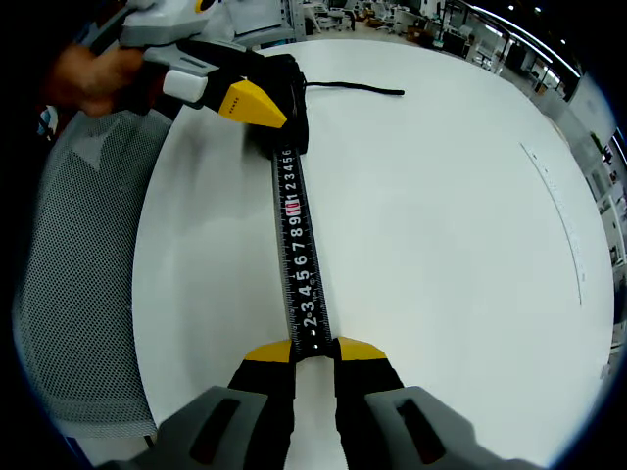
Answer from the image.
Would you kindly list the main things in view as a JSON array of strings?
["white table", "tape measure with black blade", "black cord", "gripper fingers with yellow tips", "second gripper with a yellow tip", "hand", "grey mesh surface", "office background with ceiling lights"]
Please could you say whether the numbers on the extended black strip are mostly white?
Yes, mostly white.
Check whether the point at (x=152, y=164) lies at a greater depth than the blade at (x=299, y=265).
yes
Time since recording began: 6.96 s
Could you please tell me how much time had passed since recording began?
6.96 seconds had passed since recording began.
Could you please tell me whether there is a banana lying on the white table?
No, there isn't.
